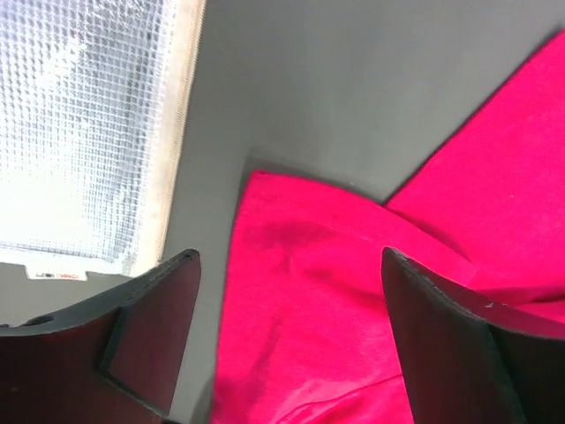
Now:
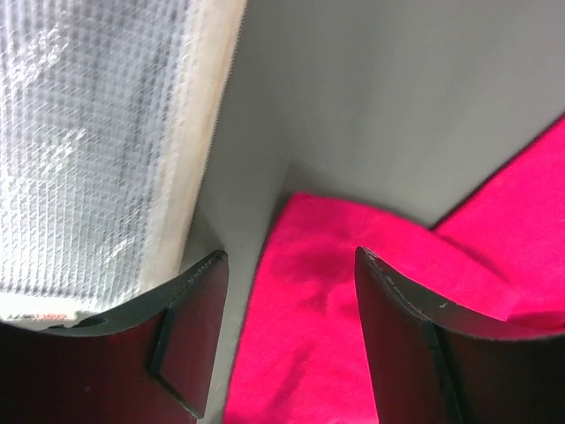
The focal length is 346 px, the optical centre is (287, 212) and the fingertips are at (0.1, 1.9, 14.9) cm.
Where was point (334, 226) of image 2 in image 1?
[293, 200]
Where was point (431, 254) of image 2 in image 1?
[384, 227]
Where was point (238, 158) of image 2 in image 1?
[207, 143]
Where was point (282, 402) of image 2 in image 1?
[262, 364]
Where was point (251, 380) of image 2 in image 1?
[236, 345]
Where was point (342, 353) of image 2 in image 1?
[312, 317]
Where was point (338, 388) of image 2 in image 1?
[310, 350]
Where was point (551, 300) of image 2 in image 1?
[513, 274]
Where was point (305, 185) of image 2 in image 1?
[264, 164]
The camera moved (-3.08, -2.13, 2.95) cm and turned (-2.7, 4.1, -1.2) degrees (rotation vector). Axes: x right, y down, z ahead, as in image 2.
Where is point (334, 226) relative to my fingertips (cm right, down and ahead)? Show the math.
Match in image 1: (293, 200)
Lens distortion: small
Corrected for the turn = (293, 200) rotated by (2.7, -4.1, 1.2) degrees = (269, 183)
Disparity in x = 269 - 334 = -65 px
Pixels from centre = 269 - 287 = -18 px
Depth = (focal length * move right - pixels from centre * move ahead) / disparity = (346 * (-3.08) - (-18) * 2.95) / (-65) = (-1065.68 - (-53.1)) / (-65) = -1012.58 / (-65) = 15.6 cm
Right of the camera = (x - centre x) * depth / focal length = (334 - 287) * 15.6 / 346 = 2.1 cm
Down from the camera = (y - centre y) * depth / focal length = (226 - 212) * 15.6 / 346 = 0.6 cm
Offset = (right, down, depth) - fingertips = (2.1, 0.6, 15.6) - (0.1, 1.9, 14.9) = (2.0, -1.3, 0.7) cm
Between the fingers? no
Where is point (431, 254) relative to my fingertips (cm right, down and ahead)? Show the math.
Match in image 1: (384, 227)
Lens distortion: small
Corrected for the turn = (384, 227) rotated by (2.7, -4.1, 1.2) degrees = (358, 212)
Disparity in x = 358 - 431 = -73 px
Pixels from centre = 358 - 287 = 71 px
Depth = (focal length * move right - pixels from centre * move ahead) / disparity = (346 * (-3.08) - 71 * 2.95) / (-73) = (-1065.68 - 209.45) / (-73) = -1275.13 / (-73) = 17.5 cm
Right of the camera = (x - centre x) * depth / focal length = (431 - 287) * 17.5 / 346 = 7.3 cm
Down from the camera = (y - centre y) * depth / focal length = (254 - 212) * 17.5 / 346 = 2.1 cm
Offset = (right, down, depth) - fingertips = (7.3, 2.1, 17.5) - (0.1, 1.9, 14.9) = (7.2, 0.2, 2.6) cm
Between the fingers? no
